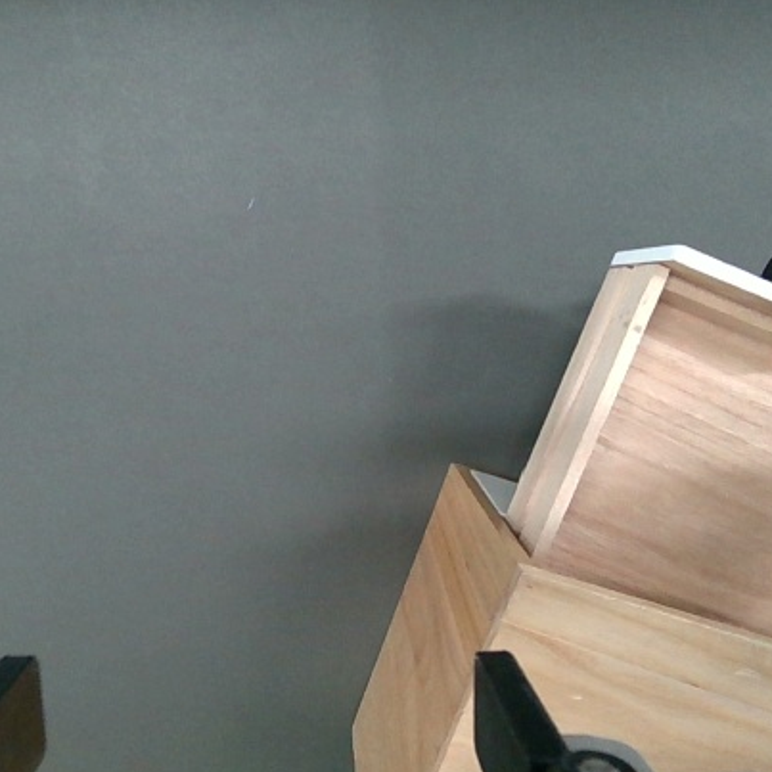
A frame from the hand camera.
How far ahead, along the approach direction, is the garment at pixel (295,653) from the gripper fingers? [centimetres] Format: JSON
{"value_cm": null}
